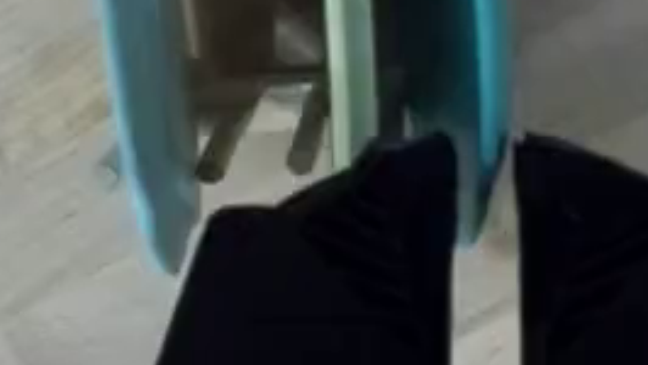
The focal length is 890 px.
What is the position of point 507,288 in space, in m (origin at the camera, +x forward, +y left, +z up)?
(0.331, -0.069, -0.040)

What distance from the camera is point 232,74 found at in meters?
0.303

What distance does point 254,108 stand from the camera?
0.948 feet

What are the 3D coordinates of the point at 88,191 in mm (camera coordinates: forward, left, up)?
(326, 79, -2)

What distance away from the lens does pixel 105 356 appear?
1.150ft

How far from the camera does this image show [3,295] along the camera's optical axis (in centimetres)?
34.3

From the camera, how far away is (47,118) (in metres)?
0.316

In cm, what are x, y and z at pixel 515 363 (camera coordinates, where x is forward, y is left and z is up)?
(34.1, -7.3, -6.9)

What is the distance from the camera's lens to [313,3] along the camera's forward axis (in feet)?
0.967

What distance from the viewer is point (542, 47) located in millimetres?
297

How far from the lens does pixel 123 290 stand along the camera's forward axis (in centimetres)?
34.0

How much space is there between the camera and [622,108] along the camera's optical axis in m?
0.303
